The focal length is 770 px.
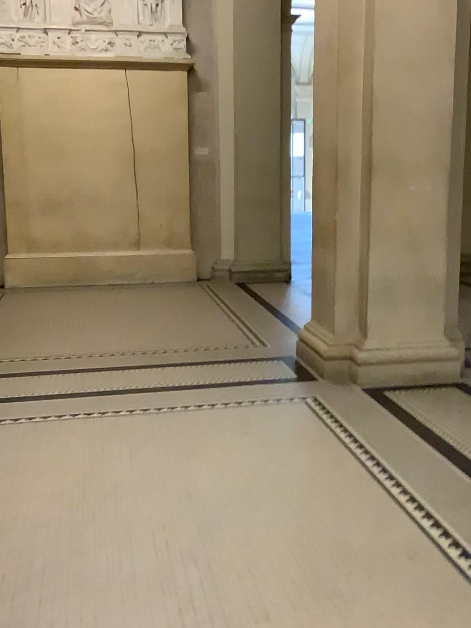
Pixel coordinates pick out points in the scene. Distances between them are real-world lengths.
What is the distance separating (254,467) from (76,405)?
55.4 inches

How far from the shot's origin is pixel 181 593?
259 centimetres

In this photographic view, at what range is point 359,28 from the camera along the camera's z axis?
181 inches

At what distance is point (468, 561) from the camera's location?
275 cm

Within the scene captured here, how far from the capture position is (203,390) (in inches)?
192

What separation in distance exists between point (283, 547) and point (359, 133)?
108 inches

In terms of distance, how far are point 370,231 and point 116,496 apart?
2452 mm

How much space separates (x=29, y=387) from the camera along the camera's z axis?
4843mm

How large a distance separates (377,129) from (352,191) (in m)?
0.44

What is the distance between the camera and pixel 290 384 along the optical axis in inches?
196

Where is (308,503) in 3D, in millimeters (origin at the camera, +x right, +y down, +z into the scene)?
(308, 794, 3252)

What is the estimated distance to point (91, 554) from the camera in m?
2.85

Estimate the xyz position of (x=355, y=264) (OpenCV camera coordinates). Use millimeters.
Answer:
(763, -316, 4858)

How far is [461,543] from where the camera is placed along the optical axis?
288 cm

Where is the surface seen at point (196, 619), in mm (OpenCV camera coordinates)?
(-122, 955, 2449)

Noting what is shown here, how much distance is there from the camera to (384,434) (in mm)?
4069
